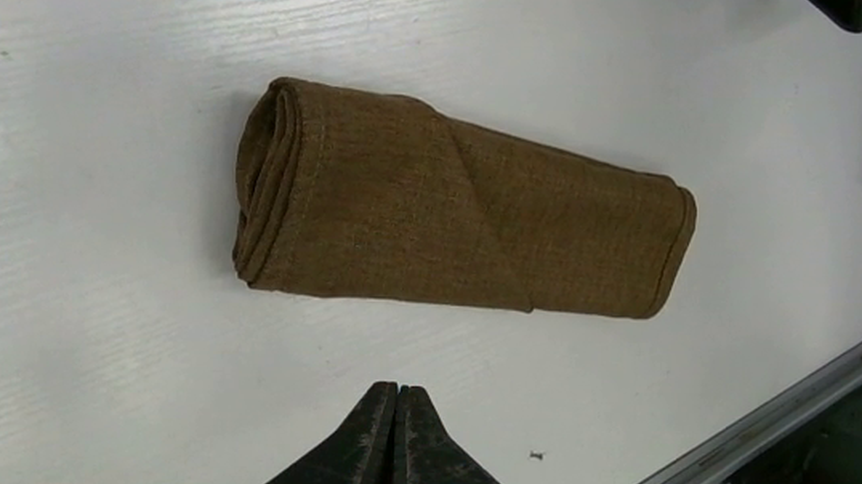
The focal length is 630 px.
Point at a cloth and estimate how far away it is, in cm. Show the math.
Location: (374, 196)
Endpoints: (448, 303), (476, 126)
Size in the image = √((476 - 448)² + (303 - 126)²) = 179 px
Real size ≈ 8.2 cm
Distance = focal length × real size / size in the image = 630 × 8.2 / 179 = 28.9 cm
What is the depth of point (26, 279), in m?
0.227
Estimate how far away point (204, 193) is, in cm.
24.9
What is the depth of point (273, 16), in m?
0.242
